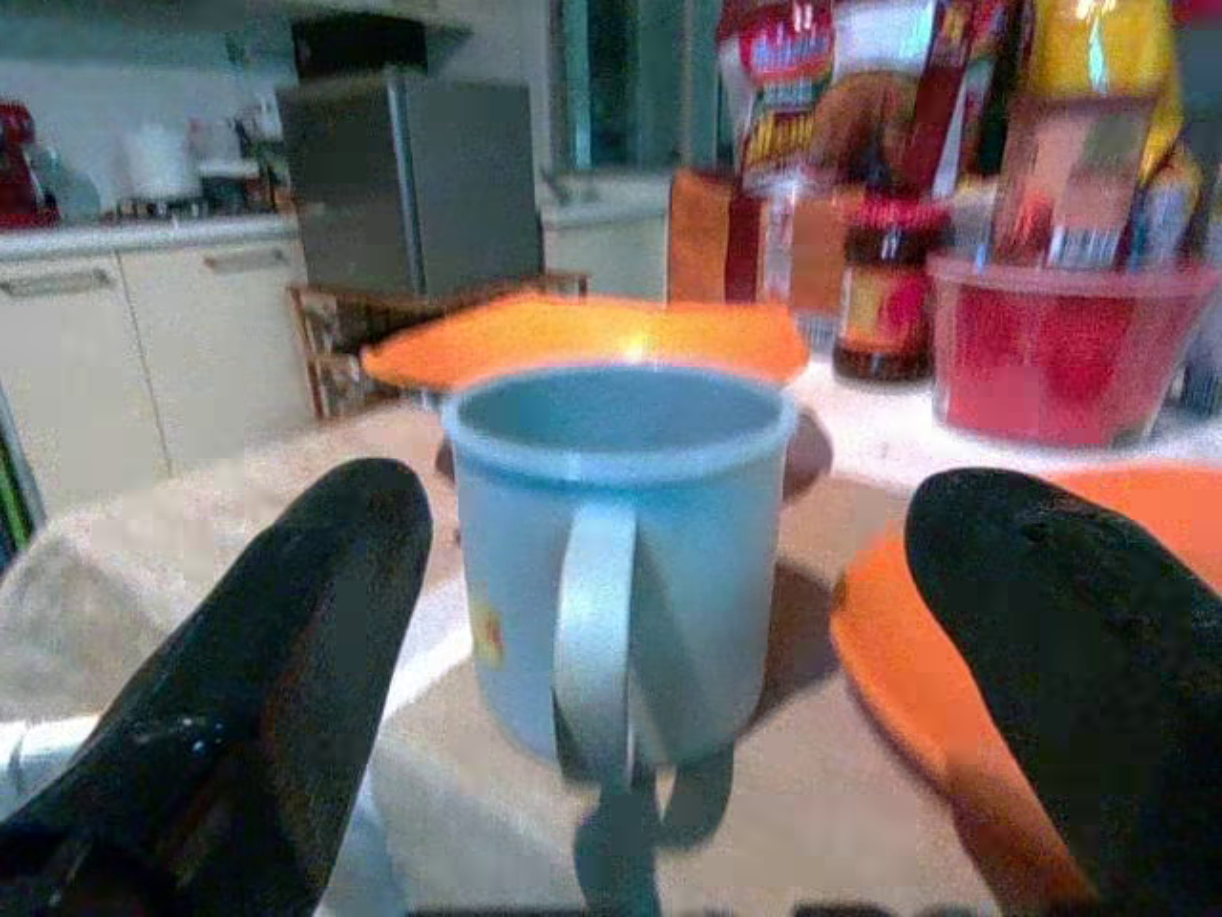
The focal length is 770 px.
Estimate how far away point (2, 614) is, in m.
0.308
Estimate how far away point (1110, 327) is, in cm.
32.7
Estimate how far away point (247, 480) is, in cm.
34.3
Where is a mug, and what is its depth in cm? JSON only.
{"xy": [621, 486], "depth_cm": 14.9}
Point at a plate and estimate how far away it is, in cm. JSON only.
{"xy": [401, 362], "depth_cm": 33.2}
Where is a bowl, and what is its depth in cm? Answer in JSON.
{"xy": [1051, 358], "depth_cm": 33.7}
